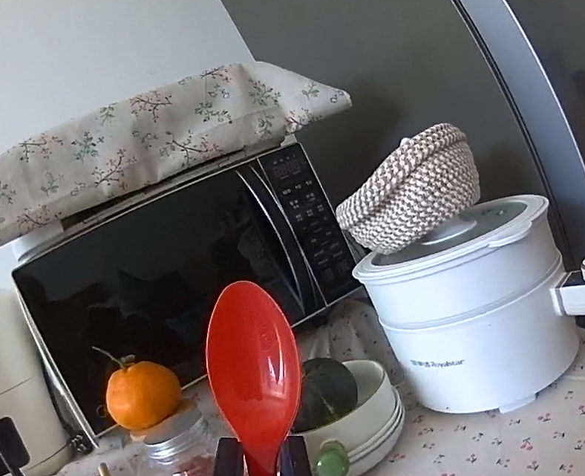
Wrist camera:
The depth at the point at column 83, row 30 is 906mm.
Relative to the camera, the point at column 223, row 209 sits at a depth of 612mm.
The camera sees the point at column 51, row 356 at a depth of 493mm.
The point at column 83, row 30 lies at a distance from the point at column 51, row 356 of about 780mm.
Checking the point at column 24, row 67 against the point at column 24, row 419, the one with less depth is the point at column 24, row 419.
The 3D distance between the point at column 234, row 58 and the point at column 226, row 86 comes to 436mm.
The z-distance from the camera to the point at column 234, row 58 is 1010mm.
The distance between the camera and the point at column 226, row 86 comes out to 627mm.
